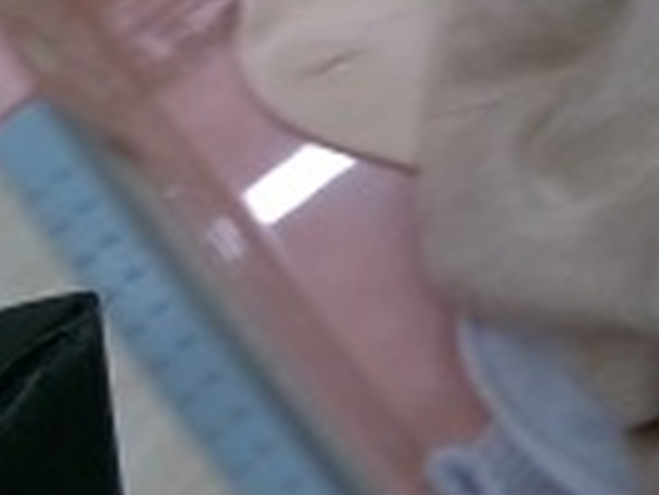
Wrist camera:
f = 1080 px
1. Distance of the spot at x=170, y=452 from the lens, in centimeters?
23.4 centimeters
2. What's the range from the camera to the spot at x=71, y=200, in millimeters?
157 millimeters
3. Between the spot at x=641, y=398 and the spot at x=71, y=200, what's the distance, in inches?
4.0 inches
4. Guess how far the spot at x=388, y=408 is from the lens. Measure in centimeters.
22.0 centimeters
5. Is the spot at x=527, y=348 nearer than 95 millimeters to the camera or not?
No
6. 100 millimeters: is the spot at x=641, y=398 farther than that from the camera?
Yes
